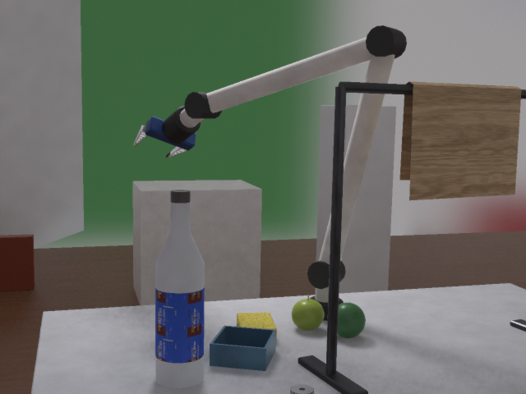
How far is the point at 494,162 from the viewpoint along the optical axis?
1144mm

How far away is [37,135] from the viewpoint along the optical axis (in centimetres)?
531.3

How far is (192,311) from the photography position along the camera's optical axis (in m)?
1.007

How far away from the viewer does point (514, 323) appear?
4.383ft

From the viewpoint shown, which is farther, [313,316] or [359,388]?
[313,316]

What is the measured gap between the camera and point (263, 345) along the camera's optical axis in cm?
118.2

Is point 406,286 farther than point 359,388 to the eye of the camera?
Yes

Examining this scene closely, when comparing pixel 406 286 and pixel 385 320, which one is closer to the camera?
pixel 385 320

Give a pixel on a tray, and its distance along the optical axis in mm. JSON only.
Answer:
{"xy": [242, 353], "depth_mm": 1092}

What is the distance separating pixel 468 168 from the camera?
111.8 cm

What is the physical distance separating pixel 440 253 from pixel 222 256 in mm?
2342

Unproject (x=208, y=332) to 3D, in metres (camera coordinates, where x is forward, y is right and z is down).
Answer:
(1.274, -0.105, 0.261)

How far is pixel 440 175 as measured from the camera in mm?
1090

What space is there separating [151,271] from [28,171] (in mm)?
1986

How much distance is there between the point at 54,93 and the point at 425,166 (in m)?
4.968

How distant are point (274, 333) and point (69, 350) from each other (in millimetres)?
362

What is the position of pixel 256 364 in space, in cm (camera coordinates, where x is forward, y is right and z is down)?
(108.9, -1.0, 27.6)

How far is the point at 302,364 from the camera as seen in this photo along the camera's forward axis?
110.6 centimetres
